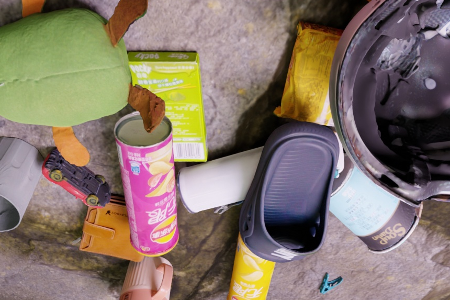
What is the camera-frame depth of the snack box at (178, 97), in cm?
61.2
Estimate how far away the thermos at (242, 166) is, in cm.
65.3
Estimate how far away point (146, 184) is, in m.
0.604
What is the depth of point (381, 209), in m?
0.618
